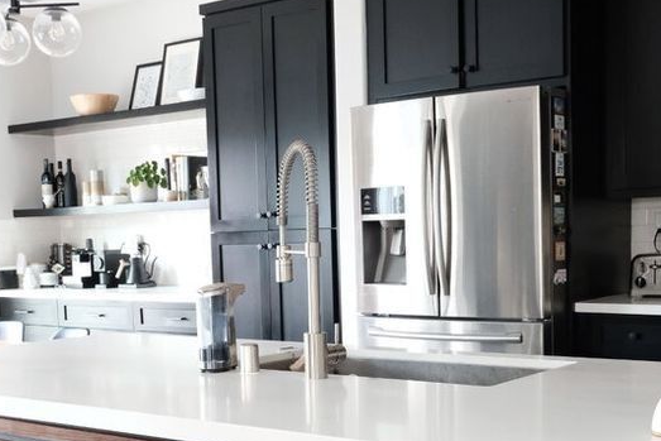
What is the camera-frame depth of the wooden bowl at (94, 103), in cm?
648.0
